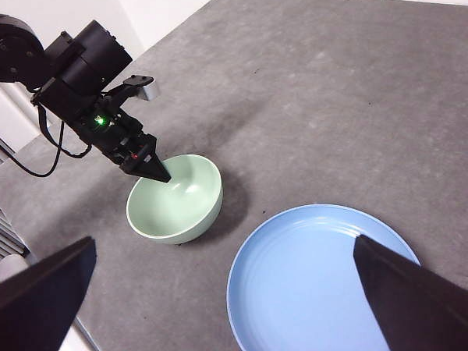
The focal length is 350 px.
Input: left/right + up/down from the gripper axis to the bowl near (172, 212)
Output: 0.075 m to the left, then 0.180 m down
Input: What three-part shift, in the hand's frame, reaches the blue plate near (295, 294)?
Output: 0.076 m to the right, then 0.201 m down, then 0.202 m forward
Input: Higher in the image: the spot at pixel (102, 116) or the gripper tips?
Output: the spot at pixel (102, 116)
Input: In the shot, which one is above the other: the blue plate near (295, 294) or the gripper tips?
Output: the gripper tips
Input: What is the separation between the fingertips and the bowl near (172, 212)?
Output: 0.396 m
